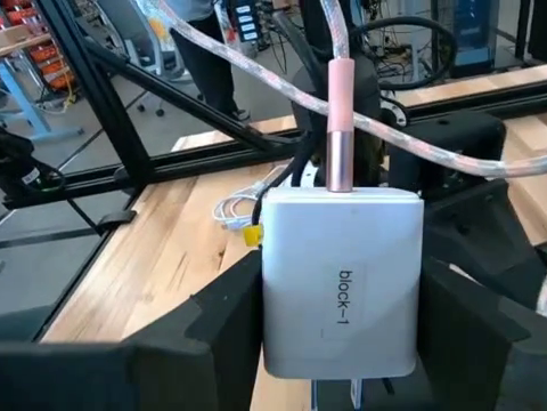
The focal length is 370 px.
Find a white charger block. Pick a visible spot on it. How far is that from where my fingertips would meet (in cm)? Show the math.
Where the fingertips would meet: at (338, 265), depth ≈ 10.9 cm
White charger block: at (343, 238), depth ≈ 8.5 cm
Ahead = object depth - fingertip depth = 8.5 - 10.9 = -2.4 cm
Right of the fingertips ≈ -0.1 cm
Down from the fingertips ≈ -1.0 cm
Total distance = sqrt(ahead^2 + right^2 + down^2) = sqrt((-2.4)^2 + (-0.1)^2 + (-1.0)^2) = 2.6 cm
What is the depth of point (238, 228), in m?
0.469
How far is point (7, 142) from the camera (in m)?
0.610
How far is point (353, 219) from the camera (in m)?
0.085
